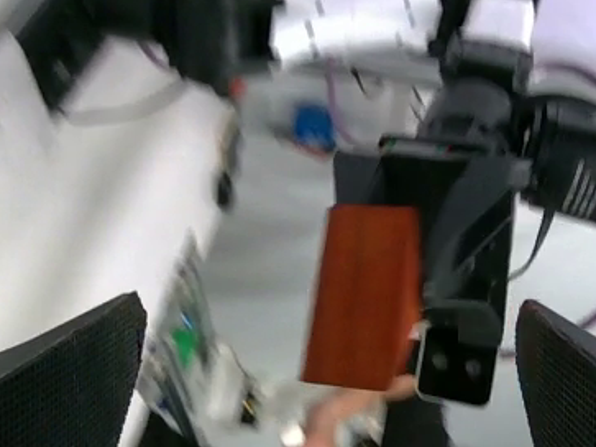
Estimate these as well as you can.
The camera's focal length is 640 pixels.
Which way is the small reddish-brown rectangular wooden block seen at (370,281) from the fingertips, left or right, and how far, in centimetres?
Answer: Right by 1.2 centimetres
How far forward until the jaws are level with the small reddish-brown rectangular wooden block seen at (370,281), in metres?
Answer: 0.039 metres
